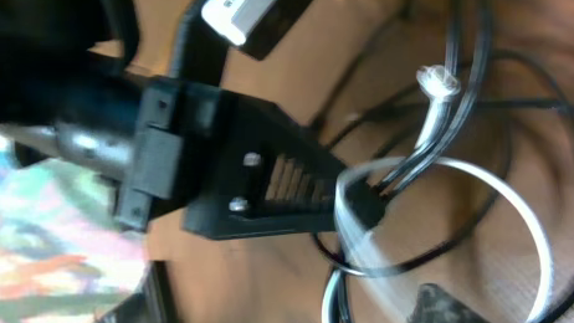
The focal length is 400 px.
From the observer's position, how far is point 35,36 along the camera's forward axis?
175mm

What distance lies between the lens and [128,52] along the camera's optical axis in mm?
194

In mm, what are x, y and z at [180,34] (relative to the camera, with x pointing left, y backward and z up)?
(44, -170, 53)

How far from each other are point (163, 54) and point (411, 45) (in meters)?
0.597

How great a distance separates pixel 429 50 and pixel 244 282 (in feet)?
0.817

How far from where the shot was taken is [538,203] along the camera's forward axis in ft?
0.593

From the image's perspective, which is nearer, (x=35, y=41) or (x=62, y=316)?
(x=35, y=41)

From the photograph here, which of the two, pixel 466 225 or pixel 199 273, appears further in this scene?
pixel 199 273

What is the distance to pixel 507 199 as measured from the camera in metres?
0.192

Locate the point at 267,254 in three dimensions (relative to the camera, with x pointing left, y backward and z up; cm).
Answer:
(1.7, -34.4, -8.0)

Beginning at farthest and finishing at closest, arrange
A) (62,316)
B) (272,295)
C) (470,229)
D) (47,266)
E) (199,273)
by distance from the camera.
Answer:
(62,316), (47,266), (199,273), (272,295), (470,229)

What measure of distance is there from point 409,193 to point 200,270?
0.945 feet

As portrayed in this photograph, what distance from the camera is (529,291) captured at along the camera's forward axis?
0.575 ft

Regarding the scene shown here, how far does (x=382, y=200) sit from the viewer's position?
180mm

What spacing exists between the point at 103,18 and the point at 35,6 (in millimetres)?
29

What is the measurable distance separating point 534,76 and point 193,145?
16.1cm

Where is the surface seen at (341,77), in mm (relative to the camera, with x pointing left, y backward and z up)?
(-41, -313, 64)

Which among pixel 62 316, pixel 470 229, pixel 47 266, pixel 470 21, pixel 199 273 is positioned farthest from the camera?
pixel 62 316

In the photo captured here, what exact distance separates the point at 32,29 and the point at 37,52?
0.017m

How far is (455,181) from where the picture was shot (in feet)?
0.709

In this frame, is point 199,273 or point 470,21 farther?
point 199,273

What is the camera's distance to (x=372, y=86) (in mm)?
284

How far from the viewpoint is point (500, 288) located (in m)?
0.185
